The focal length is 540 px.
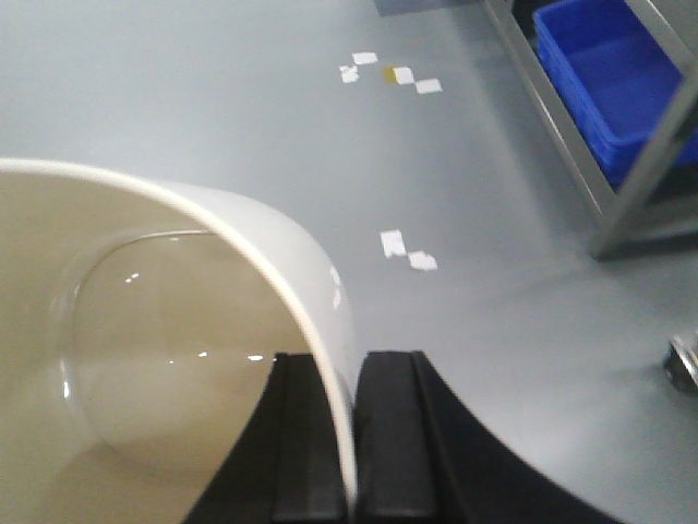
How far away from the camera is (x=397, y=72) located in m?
1.622

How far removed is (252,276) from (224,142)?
1.402 m

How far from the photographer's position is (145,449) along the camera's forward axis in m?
0.190

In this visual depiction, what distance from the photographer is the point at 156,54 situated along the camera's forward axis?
1775mm

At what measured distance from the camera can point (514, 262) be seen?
1.214 m

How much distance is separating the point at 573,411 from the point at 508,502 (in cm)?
107.3

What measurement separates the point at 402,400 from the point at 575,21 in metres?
1.159

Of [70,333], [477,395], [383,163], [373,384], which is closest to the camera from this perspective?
[373,384]

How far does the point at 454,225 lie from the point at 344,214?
10.55 inches

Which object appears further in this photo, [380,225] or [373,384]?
[380,225]

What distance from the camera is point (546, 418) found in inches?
39.98

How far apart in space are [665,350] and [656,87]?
0.515m

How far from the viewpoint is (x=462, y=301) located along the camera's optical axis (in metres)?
1.167

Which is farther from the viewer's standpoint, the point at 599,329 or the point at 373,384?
the point at 599,329

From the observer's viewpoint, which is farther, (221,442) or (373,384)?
(221,442)

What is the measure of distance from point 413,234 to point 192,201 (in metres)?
1.191

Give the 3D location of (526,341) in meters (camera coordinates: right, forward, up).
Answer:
(0.363, 1.104, -0.198)

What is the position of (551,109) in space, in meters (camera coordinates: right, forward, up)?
(0.446, 1.192, 0.295)

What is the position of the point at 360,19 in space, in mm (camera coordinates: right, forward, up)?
(41, 1791, 743)

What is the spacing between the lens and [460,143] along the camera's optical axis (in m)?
1.439

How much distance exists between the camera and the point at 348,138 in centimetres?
148.0

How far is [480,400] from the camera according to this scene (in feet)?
3.426

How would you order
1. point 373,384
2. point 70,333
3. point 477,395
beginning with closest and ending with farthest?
point 373,384
point 70,333
point 477,395
